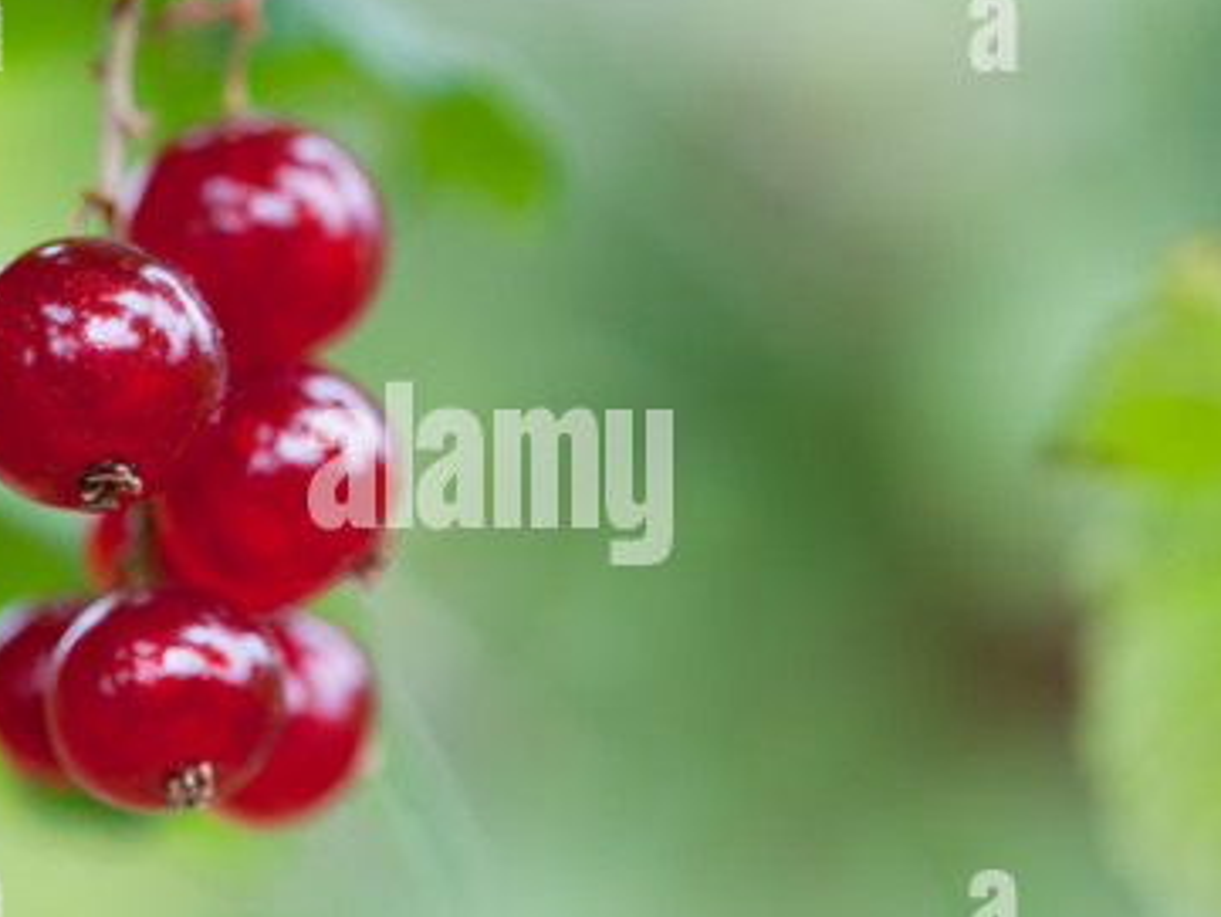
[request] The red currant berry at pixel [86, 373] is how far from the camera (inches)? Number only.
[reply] 4
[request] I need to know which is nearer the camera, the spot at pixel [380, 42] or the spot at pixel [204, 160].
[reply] spot at pixel [204, 160]
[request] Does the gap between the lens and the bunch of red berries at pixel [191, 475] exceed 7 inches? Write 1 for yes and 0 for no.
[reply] 0
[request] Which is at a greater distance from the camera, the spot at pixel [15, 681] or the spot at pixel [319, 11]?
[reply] spot at pixel [319, 11]
